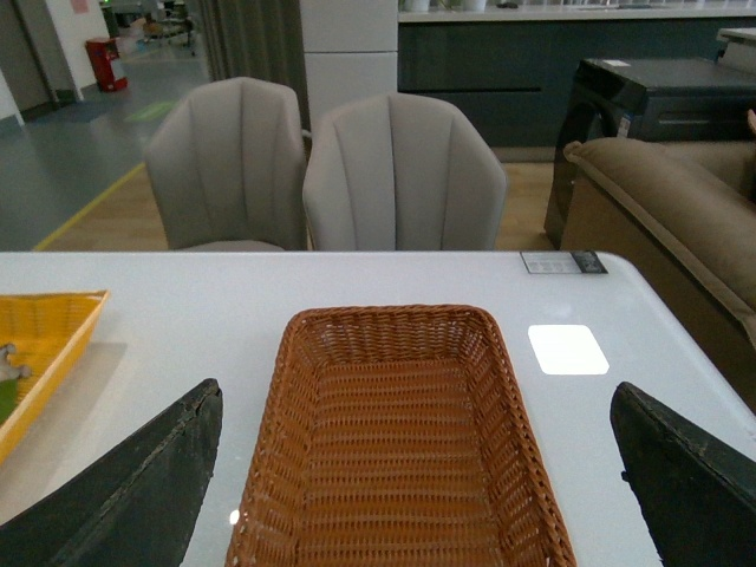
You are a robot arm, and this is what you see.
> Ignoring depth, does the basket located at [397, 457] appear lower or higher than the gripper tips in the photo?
The basket located at [397, 457] is lower in the photo.
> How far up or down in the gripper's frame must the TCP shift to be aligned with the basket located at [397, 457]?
It's 30.8 cm down in the gripper's frame.
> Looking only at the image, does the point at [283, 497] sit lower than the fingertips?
Yes.
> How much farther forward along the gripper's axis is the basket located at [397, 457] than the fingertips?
About 24.3 cm along the axis.
